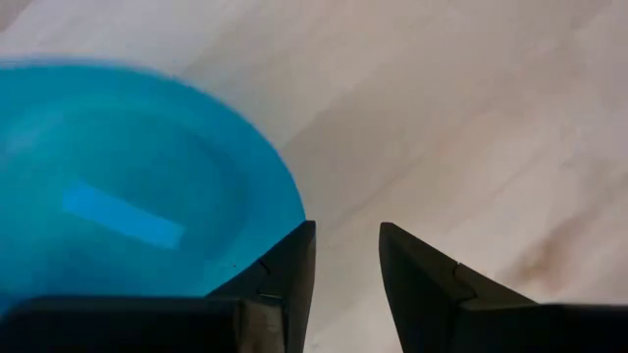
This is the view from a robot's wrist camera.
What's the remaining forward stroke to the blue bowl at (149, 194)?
3.2 centimeters.
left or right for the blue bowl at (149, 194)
Left.
